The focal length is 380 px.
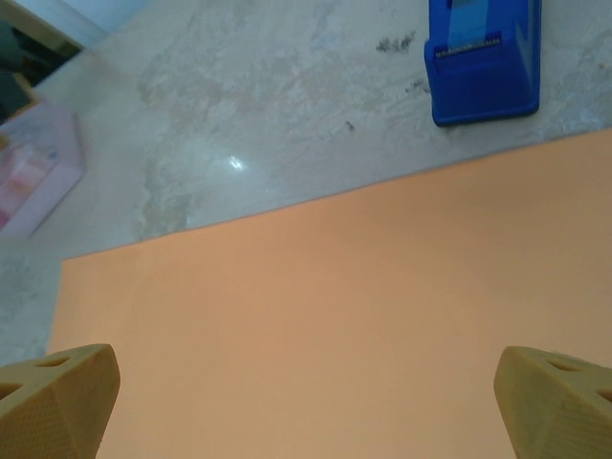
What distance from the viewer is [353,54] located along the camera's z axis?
0.316 meters

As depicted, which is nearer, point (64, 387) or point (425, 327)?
point (64, 387)

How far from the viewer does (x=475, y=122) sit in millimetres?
246

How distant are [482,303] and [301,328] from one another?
123 millimetres

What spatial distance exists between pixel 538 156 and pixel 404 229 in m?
0.090

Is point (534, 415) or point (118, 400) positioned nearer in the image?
point (534, 415)

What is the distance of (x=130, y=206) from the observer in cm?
43.2

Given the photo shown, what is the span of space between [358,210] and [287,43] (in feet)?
0.643

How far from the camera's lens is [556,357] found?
84mm

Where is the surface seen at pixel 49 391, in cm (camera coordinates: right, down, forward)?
(-4.9, 3.2, 7.2)

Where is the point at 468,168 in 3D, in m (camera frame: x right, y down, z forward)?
(0.106, -0.038, 0.241)

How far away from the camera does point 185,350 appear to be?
1.077ft

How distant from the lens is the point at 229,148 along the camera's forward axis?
0.367 meters

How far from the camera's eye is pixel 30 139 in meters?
0.511

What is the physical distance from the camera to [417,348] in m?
0.229

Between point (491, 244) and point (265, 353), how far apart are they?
176 mm

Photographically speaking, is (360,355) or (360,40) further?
(360,40)

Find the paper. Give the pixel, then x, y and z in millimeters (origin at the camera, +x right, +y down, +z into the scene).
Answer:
(334, 316), at (21, 62, 264)
